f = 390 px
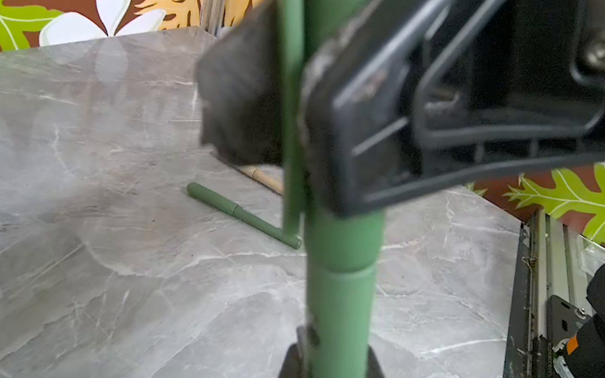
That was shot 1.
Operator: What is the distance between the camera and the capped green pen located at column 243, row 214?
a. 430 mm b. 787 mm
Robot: a.
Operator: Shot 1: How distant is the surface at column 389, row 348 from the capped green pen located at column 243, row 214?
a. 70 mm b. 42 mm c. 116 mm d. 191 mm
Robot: d.
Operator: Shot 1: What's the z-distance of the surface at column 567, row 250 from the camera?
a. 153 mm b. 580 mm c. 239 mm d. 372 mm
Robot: b.
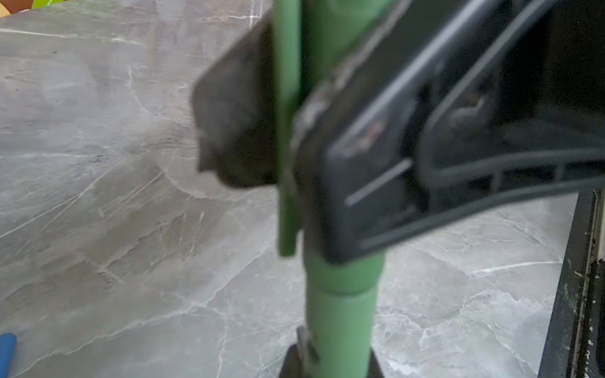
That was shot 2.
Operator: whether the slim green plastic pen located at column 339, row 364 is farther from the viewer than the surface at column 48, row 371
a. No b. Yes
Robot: a.
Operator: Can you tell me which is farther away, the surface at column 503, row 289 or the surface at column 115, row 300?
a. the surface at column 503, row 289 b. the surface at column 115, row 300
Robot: a.
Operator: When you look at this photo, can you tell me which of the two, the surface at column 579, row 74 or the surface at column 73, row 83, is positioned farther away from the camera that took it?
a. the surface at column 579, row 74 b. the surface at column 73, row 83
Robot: b.
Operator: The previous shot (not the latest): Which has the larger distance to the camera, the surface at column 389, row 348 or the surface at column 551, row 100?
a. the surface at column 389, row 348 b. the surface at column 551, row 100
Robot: a.
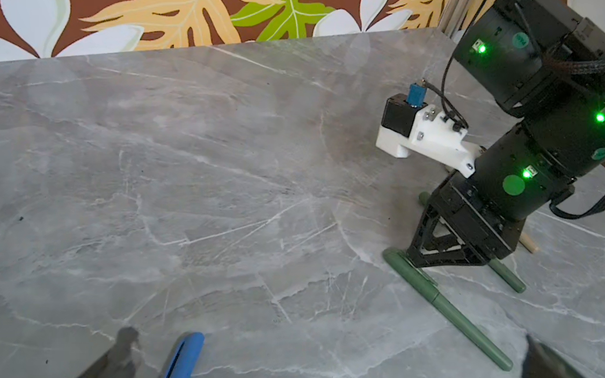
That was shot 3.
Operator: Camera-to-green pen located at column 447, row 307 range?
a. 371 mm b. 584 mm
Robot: a.
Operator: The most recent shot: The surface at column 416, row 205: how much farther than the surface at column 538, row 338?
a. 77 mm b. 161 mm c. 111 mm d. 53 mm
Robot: a.
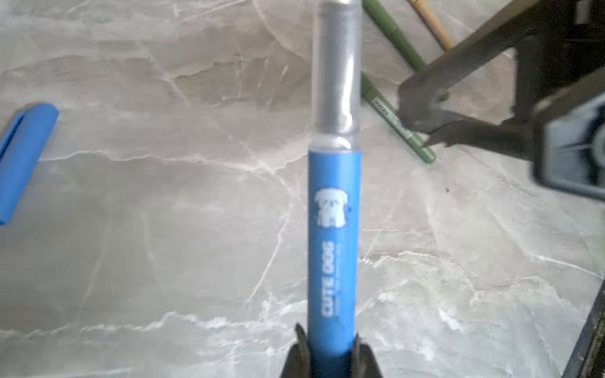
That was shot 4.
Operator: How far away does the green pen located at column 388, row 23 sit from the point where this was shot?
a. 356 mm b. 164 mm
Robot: a.
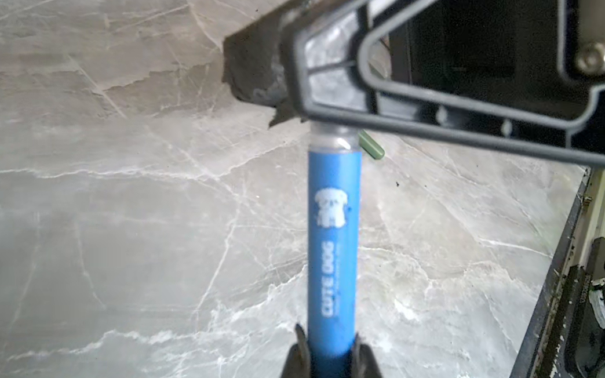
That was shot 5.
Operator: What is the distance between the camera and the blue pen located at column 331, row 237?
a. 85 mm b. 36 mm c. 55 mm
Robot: a.
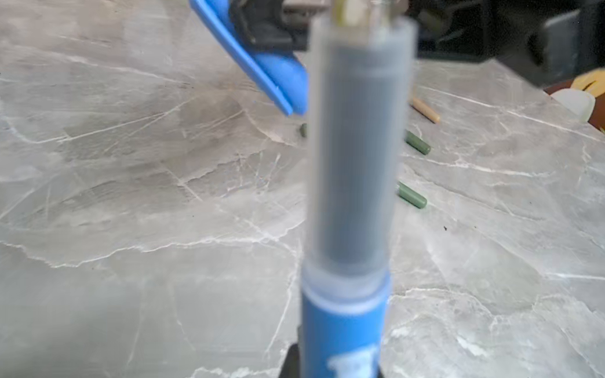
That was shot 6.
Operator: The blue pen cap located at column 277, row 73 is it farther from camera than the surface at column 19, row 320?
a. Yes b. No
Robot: b.
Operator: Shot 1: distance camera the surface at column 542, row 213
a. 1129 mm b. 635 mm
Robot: b.
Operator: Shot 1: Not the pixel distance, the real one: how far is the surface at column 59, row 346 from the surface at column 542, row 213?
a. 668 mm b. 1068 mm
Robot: a.
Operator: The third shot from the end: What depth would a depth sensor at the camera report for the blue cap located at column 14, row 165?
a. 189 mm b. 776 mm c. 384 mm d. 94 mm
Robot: a.
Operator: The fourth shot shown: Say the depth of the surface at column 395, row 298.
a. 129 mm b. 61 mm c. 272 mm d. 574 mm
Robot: c.
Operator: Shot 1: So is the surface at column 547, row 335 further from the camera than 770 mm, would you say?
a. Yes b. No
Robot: b.
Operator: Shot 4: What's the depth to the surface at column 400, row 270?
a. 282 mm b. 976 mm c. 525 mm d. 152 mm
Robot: a.
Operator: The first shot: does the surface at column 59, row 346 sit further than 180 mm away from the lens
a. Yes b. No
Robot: a.
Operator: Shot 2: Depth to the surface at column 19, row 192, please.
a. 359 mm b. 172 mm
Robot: a.
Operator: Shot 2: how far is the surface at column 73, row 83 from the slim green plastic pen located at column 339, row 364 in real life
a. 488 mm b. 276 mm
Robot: a.
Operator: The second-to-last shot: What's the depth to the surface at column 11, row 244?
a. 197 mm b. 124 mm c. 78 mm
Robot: a.
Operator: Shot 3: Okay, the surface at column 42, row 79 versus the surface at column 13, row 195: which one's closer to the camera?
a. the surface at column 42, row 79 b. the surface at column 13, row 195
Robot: b.
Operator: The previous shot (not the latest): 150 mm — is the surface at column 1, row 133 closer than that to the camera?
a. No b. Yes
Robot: a.
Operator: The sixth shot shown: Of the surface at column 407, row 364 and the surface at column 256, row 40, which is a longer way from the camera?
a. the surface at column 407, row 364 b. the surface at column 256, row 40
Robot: a.
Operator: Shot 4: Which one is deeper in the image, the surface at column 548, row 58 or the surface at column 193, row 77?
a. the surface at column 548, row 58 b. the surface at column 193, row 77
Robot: b.
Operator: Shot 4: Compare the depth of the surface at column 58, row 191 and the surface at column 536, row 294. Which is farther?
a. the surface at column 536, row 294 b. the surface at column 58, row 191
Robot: a.
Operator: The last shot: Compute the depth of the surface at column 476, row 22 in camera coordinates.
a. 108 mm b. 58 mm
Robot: a.
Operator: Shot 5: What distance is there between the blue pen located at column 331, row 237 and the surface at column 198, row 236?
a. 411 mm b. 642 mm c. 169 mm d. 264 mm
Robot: c.
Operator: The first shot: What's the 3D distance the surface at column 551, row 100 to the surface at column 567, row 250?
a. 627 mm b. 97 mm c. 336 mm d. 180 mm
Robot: a.
